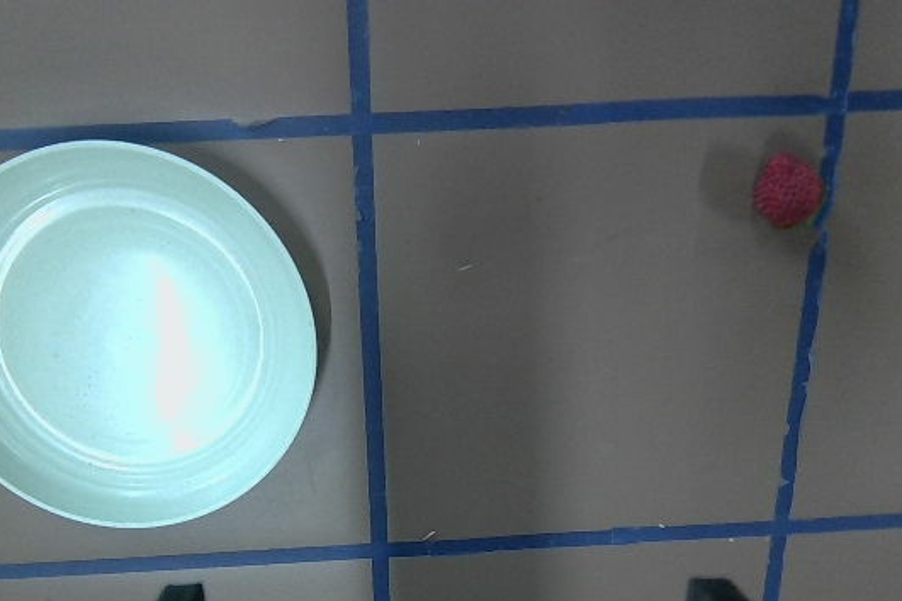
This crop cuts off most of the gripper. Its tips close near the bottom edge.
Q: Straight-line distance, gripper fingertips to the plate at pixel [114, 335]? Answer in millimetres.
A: Around 311 millimetres to the plate at pixel [114, 335].
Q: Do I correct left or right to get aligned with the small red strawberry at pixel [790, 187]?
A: Right, I think.
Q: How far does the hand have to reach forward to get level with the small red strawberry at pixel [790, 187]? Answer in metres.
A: 0.255 metres in the pointing direction.
